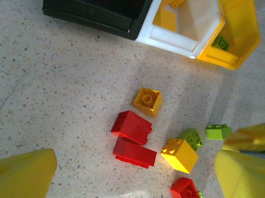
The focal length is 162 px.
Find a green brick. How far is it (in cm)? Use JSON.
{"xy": [190, 138], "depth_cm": 25.8}
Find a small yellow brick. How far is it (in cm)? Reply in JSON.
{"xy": [148, 101], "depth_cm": 23.1}
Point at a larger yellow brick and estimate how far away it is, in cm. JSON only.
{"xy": [179, 154], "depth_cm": 22.8}
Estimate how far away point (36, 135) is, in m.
0.180
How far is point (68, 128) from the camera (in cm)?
19.7
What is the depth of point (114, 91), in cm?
23.4
